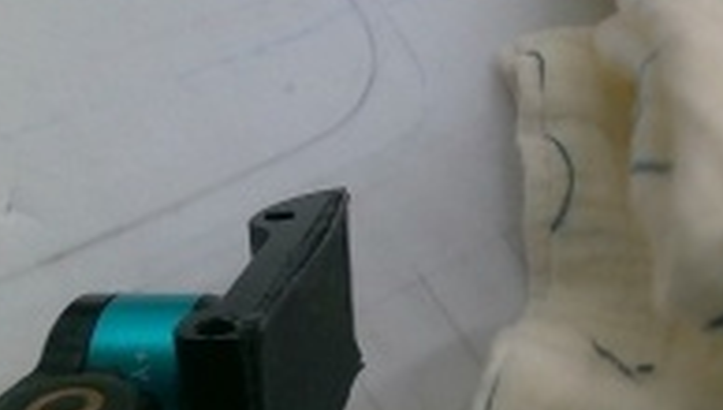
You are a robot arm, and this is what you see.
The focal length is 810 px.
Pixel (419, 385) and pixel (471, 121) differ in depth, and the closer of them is pixel (419, 385).
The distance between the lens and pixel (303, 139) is 0.16 meters.
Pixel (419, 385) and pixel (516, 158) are 0.05 meters apart.
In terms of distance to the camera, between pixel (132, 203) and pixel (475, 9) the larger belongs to pixel (475, 9).
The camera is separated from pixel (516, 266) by 0.15 meters.
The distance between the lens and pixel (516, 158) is 0.17 meters.
